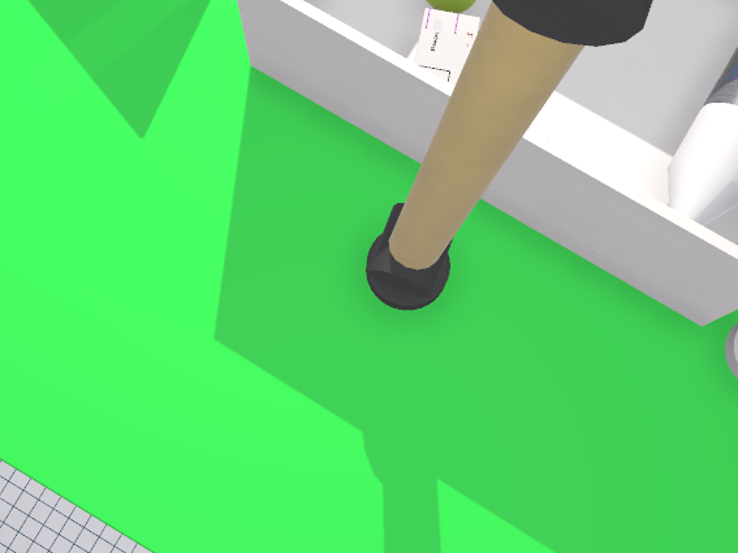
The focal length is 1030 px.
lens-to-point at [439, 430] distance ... 113.2 cm
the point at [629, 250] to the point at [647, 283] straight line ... 7.3 cm
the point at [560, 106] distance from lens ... 121.4 cm
